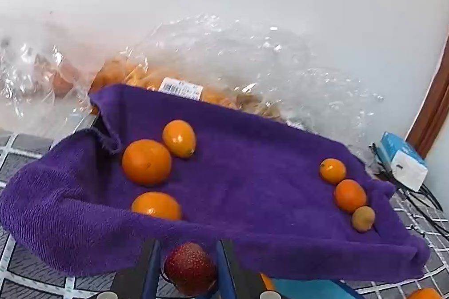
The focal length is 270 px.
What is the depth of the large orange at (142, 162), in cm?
21.5
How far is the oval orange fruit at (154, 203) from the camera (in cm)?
17.6
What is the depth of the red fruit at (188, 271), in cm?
11.4
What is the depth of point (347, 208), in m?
0.265
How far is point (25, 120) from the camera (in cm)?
23.3
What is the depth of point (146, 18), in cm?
39.0
